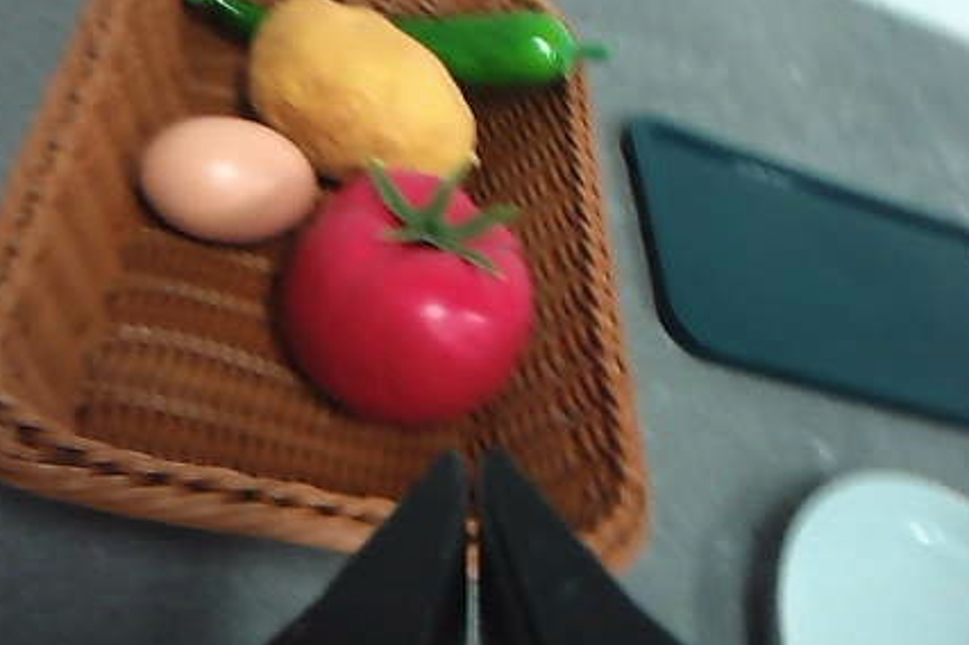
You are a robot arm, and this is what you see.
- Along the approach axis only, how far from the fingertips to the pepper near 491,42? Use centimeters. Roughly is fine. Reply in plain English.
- In the gripper's forward direction, the gap from the tips to the pepper near 491,42 measures 33 cm.
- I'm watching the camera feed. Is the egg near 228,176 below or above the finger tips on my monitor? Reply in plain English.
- In the photo, the egg near 228,176 is above the finger tips.
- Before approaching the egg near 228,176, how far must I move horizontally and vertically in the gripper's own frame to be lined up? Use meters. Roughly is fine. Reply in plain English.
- In the gripper's own frame, pointing the fingers straight at the egg near 228,176 calls for a shift of 0.08 m to the left and 0.03 m down.
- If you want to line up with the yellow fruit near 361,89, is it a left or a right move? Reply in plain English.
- In the photo, the yellow fruit near 361,89 is found to the left of the gripper.
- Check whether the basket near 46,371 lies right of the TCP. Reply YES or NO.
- NO
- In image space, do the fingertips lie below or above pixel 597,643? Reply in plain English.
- In the camera image, the fingertips are above pixel 597,643.
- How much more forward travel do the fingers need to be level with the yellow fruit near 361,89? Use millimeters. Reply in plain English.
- The fingertips would draw level with the yellow fruit near 361,89 after a forward move of 264 mm.
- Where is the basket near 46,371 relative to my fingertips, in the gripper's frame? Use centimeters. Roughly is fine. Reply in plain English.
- Using the gripper's own axes, the move from the fingertips to the basket near 46,371 is 12 cm to the left, 7 cm down and 15 cm forward.
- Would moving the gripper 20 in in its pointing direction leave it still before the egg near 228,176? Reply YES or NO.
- NO
